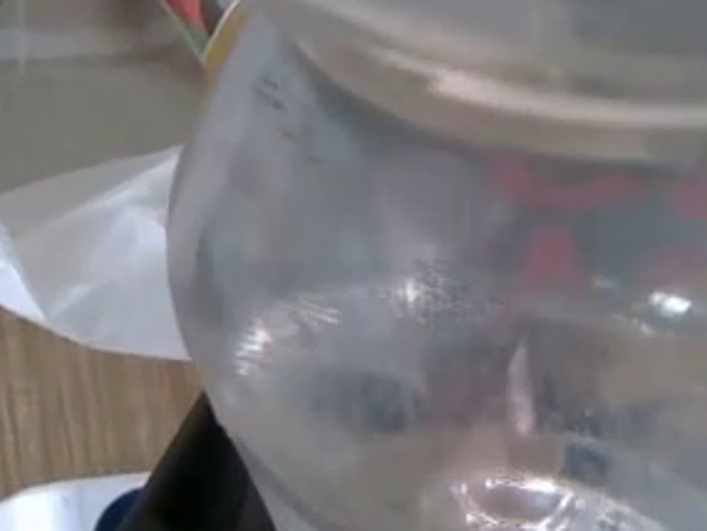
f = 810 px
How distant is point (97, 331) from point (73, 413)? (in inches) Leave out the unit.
3.3
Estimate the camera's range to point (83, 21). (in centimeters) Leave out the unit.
26.9
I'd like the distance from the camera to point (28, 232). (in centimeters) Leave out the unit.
14.4
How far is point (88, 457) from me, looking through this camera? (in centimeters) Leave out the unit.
22.2
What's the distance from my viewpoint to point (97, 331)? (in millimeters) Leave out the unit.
151
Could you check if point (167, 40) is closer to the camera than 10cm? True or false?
false
